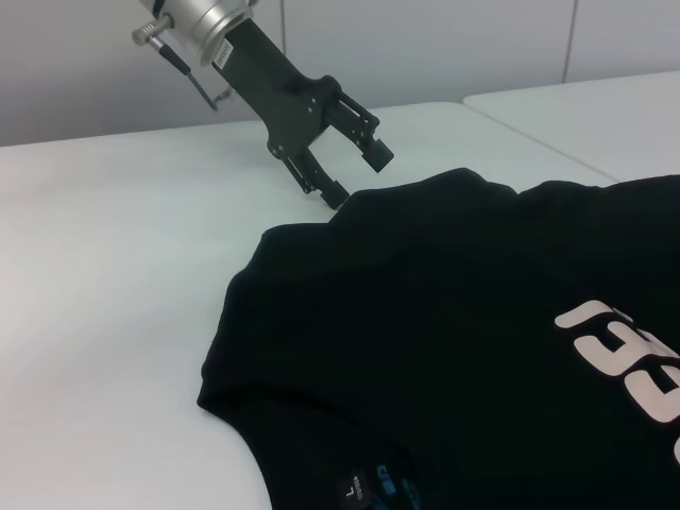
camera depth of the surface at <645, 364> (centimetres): 35.4
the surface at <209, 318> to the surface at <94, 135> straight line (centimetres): 47.3
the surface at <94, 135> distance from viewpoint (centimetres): 78.9
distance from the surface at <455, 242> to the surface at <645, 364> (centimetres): 16.8
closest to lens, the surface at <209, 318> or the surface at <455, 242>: surface at <209, 318>
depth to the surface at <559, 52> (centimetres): 91.0
